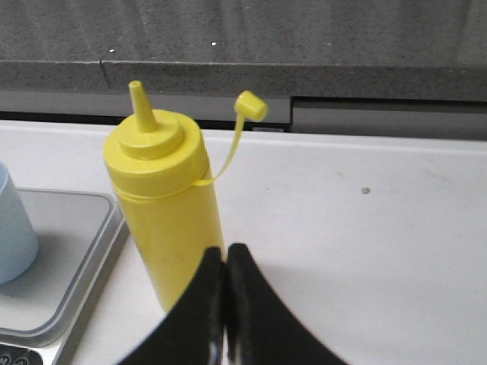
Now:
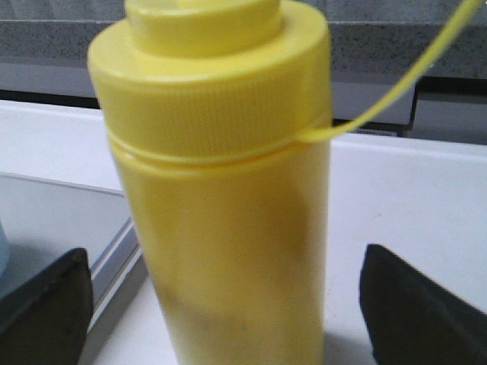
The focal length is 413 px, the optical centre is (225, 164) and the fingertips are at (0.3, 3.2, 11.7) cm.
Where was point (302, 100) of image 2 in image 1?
[192, 169]
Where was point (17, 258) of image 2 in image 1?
[43, 243]
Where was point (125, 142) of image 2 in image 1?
[121, 190]
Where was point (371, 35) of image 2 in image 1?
[255, 72]
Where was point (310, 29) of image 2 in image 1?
[193, 140]
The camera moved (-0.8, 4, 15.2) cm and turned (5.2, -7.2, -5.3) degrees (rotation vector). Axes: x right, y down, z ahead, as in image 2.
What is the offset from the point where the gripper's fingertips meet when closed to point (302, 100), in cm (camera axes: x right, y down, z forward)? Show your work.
Same point in image 1: (192, 169)
Lens distortion: small
Without the rotation = (192, 169) rotated by (-5.2, 7.2, 5.3) degrees = (242, 206)
Disparity in y = 206 - 100 = 106 px
Pixels from centre = 206 - 164 = 42 px
Depth = (focal length × move down - pixels from centre × move ahead) / disparity = (413 × 4 - 42 × 15.2) / 106 = (1652 - 638.4) / 106 = 1013.6 / 106 = 9.6 cm
Right of the camera = (x - centre x) × depth / focal length = (302 - 225) × 9.6 / 413 = 1.8 cm
Down from the camera = (y - centre y) × depth / focal length = (100 - 164) × 9.6 / 413 = -1.5 cm
Offset = (right, down, depth) - fingertips = (1.8, -1.5, 9.6) - (0.3, 3.2, 11.7) = (1.5, -4.7, -2.1) cm
If I closed now, would that point be between the fingertips? no
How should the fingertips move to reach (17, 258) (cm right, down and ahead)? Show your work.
Same point in image 1: (43, 243)
Lens distortion: small
Without the rotation = (43, 243) rotated by (-5.2, 7.2, 5.3) degrees = (91, 263)
Disparity in x = 91 - 17 = 74 px
Pixels from centre = 91 - 225 = -134 px
Depth = (focal length × move right - pixels from centre × move ahead) / disparity = (413 × (-0.8) - (-134) × 15.2) / 74 = (-330.4 - (-2036.8)) / 74 = 1706.4 / 74 = 23.1 cm
Right of the camera = (x - centre x) × depth / focal length = (17 - 225) × 23.1 / 413 = -11.6 cm
Down from the camera = (y - centre y) × depth / focal length = (258 - 164) × 23.1 / 413 = 5.3 cm
Offset = (right, down, depth) - fingertips = (-11.6, 5.3, 23.1) - (0.3, 3.2, 11.7) = (-11.9, 2.1, 11.4) cm
If I closed now, would that point be between the fingertips? no
